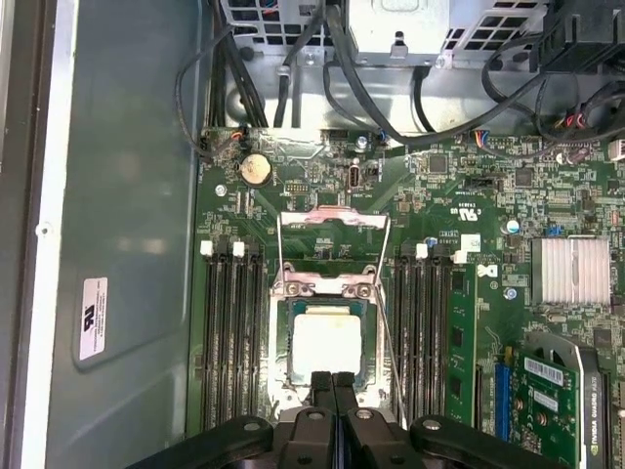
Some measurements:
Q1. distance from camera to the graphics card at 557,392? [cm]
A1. 19.5 centimeters

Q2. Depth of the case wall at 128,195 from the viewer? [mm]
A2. 173 millimeters

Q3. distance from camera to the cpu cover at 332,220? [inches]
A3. 10.1 inches

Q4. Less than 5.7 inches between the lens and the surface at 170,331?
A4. no

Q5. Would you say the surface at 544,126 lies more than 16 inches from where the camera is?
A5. no

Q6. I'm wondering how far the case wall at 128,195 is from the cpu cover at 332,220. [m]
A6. 0.127 meters

